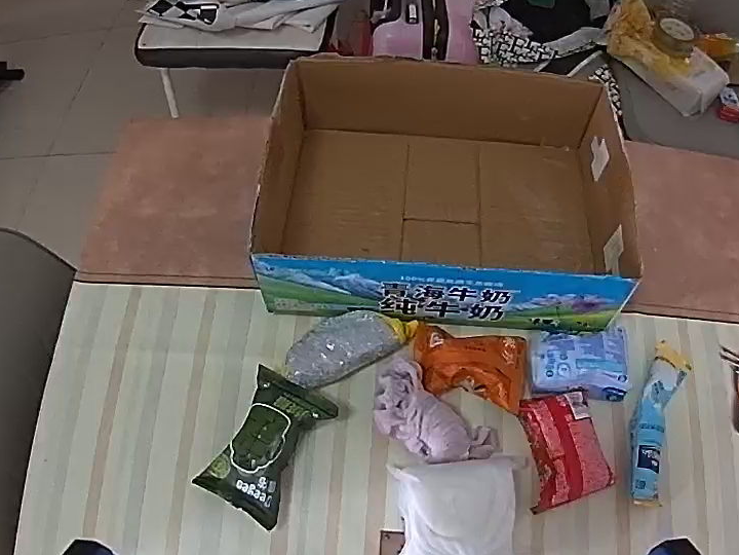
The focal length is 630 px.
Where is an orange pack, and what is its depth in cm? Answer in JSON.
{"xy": [472, 363], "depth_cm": 54.8}
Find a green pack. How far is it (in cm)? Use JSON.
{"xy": [265, 447], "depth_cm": 51.1}
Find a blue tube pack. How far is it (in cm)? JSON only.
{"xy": [654, 426], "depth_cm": 54.8}
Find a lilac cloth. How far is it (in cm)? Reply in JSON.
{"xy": [428, 421], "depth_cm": 52.9}
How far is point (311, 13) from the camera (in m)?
1.176
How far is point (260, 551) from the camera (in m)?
0.519
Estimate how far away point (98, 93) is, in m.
1.726
